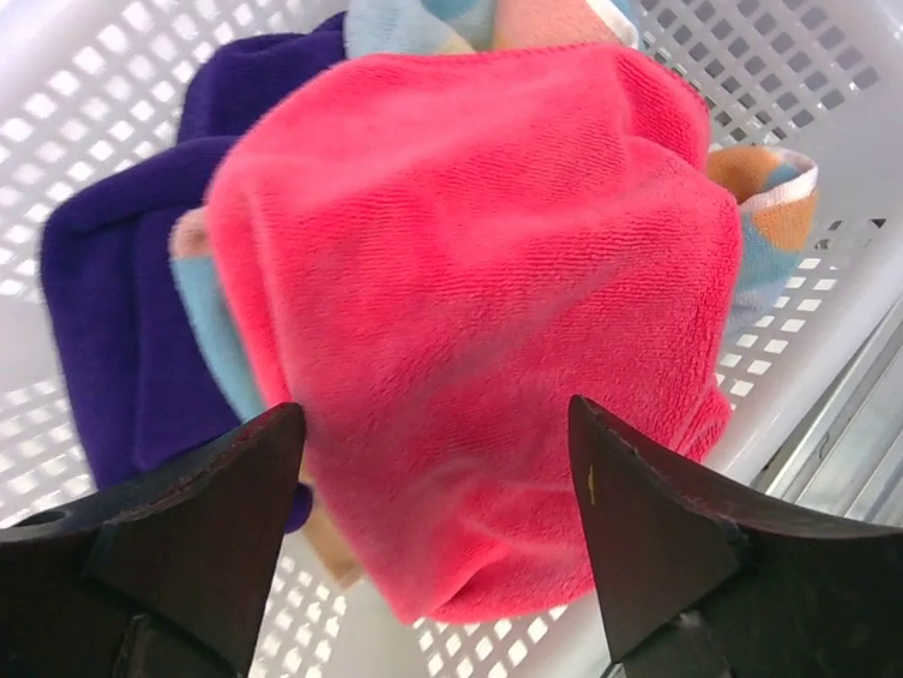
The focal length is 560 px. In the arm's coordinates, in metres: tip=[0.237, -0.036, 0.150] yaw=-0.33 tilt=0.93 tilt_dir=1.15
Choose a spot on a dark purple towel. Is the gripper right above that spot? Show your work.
Dark purple towel: pixel (113, 283)
Where the gripper would land: (434, 415)
Error right in the picture ~ -0.096 m
Error up in the picture ~ 0.040 m
Picture right, in the arm's axes = (cos(yaw), sin(yaw)) = (cos(-0.33), sin(-0.33)) = (0.946, -0.324)
Picture up, in the arm's axes = (-sin(yaw), cos(yaw)) = (0.324, 0.946)
Move = error right * picture right + error up * picture up = -0.096 * (0.946, -0.324) + 0.040 * (0.324, 0.946) = (-0.078, 0.069) m
New position = tip + move = (0.237, -0.036) + (-0.078, 0.069) = (0.159, 0.033) m
Length of the move = sqrt((-0.078)**2 + 0.069**2) = 0.104 m
Lined up (within 0.02 m)? 0.104 >= 0.02, so no
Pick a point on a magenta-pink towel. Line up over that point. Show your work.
Magenta-pink towel: pixel (480, 283)
Where the gripper would land: (434, 415)
Error right in the picture ~ 0.010 m
Error up in the picture ~ 0.032 m
Picture right, in the arm's axes = (cos(yaw), sin(yaw)) = (cos(-0.33), sin(-0.33)) = (0.946, -0.324)
Picture up, in the arm's axes = (-sin(yaw), cos(yaw)) = (0.324, 0.946)
Move = error right * picture right + error up * picture up = 0.010 * (0.946, -0.324) + 0.032 * (0.324, 0.946) = (0.020, 0.027) m
New position = tip + move = (0.237, -0.036) + (0.020, 0.027) = (0.257, -0.009) m
Length of the move = sqrt(0.020**2 + 0.027**2) = 0.034 m
Already lined up (within 0.02 m)? 0.034 >= 0.02, so no
